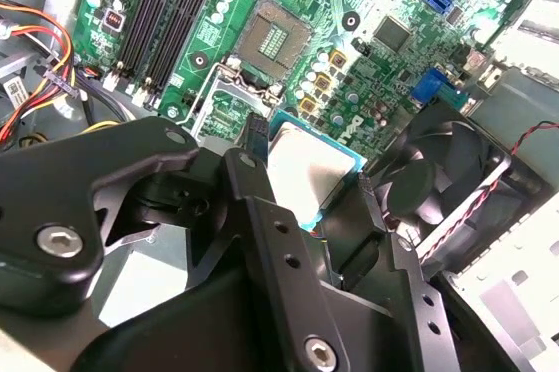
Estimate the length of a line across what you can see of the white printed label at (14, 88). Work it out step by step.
Physical size ≈ 1.8 cm
Opposite edges: (10, 80), (22, 103)
Apparent size = √((22 − 10)² + (103 − 80)²) = 26 px
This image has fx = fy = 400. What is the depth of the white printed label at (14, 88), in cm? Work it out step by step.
Depth = focal length × physical size / apparent size = 400 × 1.8 / 26 = 27.7 cm
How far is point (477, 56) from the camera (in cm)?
25.4
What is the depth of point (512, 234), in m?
0.174
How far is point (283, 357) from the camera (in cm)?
6.4
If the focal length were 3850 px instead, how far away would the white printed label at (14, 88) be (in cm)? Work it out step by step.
Depth = focal length × physical size / apparent size = 3850 × 1.8 / 26 = 266.5 cm
